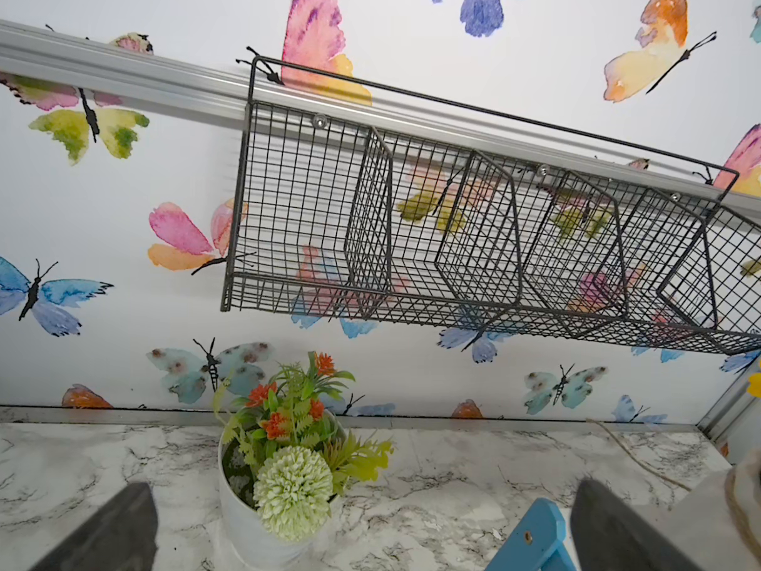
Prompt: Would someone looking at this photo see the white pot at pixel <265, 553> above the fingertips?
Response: no

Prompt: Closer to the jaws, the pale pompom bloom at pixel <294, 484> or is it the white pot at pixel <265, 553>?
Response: the pale pompom bloom

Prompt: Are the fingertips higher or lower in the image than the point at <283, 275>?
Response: lower

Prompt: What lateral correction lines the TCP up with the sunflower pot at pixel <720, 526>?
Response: 160 mm to the right

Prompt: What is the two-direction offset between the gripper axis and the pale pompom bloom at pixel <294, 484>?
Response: 49 mm to the left, 213 mm down

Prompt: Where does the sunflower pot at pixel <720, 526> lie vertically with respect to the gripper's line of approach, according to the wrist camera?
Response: 94 mm down

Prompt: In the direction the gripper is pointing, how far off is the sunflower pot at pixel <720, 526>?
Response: 53 mm

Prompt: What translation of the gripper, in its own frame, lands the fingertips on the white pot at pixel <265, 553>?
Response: 85 mm to the left, 321 mm down, 173 mm forward

